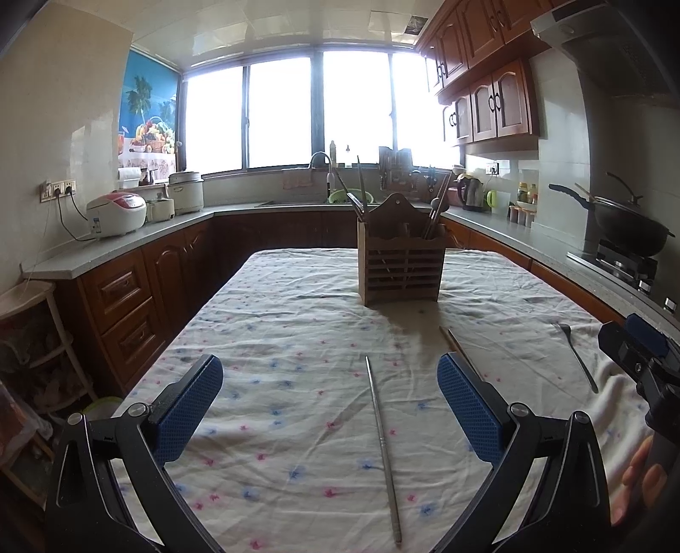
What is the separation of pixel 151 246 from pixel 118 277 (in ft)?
0.816

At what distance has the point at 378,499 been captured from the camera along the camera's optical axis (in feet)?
0.462

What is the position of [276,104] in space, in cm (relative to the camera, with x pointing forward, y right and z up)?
(195.9, -45.4, 157.7)

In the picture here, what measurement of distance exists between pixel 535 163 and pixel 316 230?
1.432 metres

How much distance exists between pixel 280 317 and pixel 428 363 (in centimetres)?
23.3

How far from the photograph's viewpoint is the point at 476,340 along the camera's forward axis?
32.7 centimetres

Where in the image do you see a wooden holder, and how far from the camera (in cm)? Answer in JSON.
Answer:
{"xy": [402, 263], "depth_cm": 42.4}

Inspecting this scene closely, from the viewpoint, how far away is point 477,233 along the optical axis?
3.305 ft

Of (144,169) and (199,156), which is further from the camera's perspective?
(199,156)

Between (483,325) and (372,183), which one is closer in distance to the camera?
(483,325)

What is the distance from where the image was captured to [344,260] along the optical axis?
26.64 inches

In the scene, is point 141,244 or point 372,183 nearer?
point 141,244

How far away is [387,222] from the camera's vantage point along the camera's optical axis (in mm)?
455

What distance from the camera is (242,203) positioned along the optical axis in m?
1.954

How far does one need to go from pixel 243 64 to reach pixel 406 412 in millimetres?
2775

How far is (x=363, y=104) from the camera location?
1.928 metres

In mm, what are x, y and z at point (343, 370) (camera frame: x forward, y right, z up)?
(291, 18, -105)

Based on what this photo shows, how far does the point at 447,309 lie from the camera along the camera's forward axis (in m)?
0.417

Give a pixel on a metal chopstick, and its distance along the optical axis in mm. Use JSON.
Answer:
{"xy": [383, 447], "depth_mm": 189}

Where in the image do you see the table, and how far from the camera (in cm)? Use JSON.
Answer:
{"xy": [298, 306], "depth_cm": 44.1}
